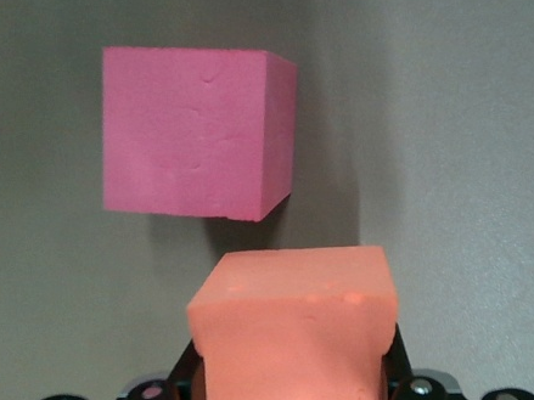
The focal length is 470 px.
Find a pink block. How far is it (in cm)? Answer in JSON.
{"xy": [198, 120], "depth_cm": 15.9}
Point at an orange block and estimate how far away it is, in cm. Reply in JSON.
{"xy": [293, 326], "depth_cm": 13.5}
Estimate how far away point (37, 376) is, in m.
0.251
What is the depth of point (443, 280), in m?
0.221
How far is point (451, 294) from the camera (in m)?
0.221
